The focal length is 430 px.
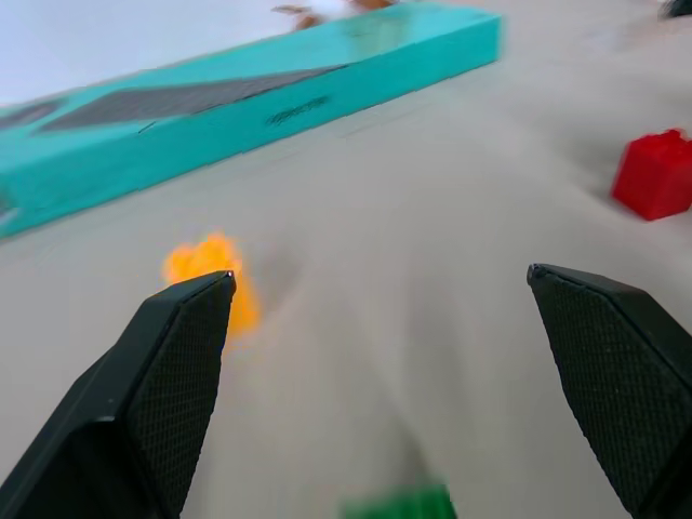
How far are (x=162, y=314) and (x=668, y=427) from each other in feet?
0.257

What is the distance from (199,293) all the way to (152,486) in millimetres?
33

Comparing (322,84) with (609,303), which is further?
(322,84)

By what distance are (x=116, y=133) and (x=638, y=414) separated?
0.371 meters

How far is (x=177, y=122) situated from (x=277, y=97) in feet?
0.276

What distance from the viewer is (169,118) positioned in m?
0.341

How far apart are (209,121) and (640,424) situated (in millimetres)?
355

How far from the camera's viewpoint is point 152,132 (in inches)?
13.22

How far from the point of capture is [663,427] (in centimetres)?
6.0

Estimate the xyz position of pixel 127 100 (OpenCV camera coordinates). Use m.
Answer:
(-0.202, -0.149, 0.391)

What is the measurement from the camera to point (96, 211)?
1.126 ft

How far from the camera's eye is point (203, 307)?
0.265 ft

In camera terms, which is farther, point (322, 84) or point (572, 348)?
point (322, 84)

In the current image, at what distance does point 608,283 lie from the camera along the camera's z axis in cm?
7.9

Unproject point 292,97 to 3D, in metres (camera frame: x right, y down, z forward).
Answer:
(-0.046, -0.141, 0.366)

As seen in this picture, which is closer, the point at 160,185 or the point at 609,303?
the point at 609,303

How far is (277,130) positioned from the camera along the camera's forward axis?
0.375 m

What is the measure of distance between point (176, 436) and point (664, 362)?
7.4 centimetres

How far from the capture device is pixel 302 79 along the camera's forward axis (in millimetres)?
363

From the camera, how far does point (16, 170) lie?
301 mm

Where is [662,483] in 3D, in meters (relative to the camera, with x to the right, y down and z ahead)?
(0.045, 0.032, 0.061)
